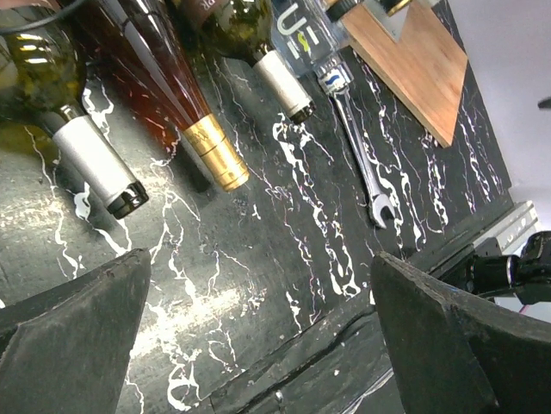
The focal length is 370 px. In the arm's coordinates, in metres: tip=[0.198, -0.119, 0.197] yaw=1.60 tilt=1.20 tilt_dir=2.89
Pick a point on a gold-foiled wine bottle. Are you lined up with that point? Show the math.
Gold-foiled wine bottle: pixel (165, 86)
Going straight down, the gripper lands at: (128, 276)
Offset right in the image ~ 0.003 m
Offset up in the image ~ 0.144 m
Image right, in the arm's axes = (cos(yaw), sin(yaw)) = (cos(1.60), sin(1.60)) = (-0.029, 1.000)
Image up, in the arm's axes = (-sin(yaw), cos(yaw)) = (-1.000, -0.029)
Move = offset right * image right + offset up * image up = 0.003 * (-0.029, 1.000) + 0.144 * (-1.000, -0.029) = (-0.144, -0.001) m
New position = tip + move = (0.198, -0.119) + (-0.144, -0.001) = (0.054, -0.120) m
Length of the move = sqrt((-0.144)**2 + (-0.001)**2) = 0.144 m
Lined up (within 0.02 m)? 0.144 >= 0.02, so no
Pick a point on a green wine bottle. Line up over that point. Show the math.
Green wine bottle: pixel (87, 155)
Going straight down, the gripper lands at: (128, 276)
Offset right in the image ~ -0.048 m
Offset up in the image ~ 0.072 m
Image right, in the arm's axes = (cos(yaw), sin(yaw)) = (cos(1.60), sin(1.60)) = (-0.029, 1.000)
Image up, in the arm's axes = (-sin(yaw), cos(yaw)) = (-1.000, -0.029)
Move = offset right * image right + offset up * image up = -0.048 * (-0.029, 1.000) + 0.072 * (-1.000, -0.029) = (-0.071, -0.050) m
New position = tip + move = (0.198, -0.119) + (-0.071, -0.050) = (0.127, -0.169) m
Length of the move = sqrt((-0.071)**2 + (-0.050)**2) = 0.087 m
Lined up before the move (within 0.02 m)? 0.087 >= 0.02, so no
